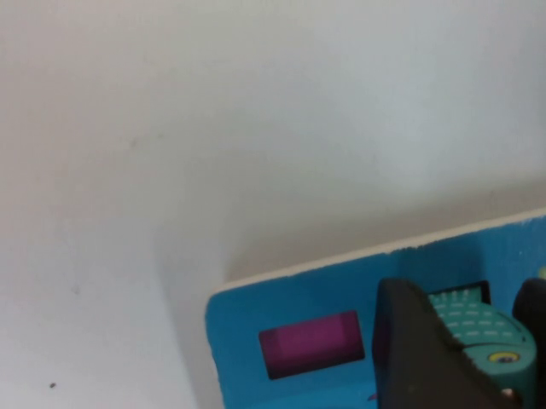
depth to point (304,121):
11.8 cm
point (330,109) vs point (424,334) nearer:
point (424,334)
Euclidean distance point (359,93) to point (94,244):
7.1 cm
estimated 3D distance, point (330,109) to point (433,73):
2.4 cm
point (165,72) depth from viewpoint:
11.5 cm
